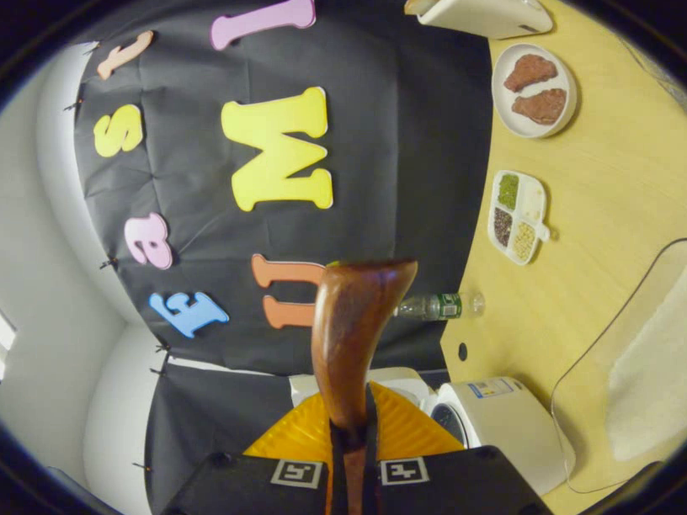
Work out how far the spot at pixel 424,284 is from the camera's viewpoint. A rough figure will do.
75 centimeters
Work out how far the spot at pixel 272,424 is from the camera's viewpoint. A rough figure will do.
80 centimeters
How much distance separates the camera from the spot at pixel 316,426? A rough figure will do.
8 centimeters
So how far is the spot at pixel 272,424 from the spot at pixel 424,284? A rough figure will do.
81 centimeters
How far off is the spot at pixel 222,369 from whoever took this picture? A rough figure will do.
100 centimeters
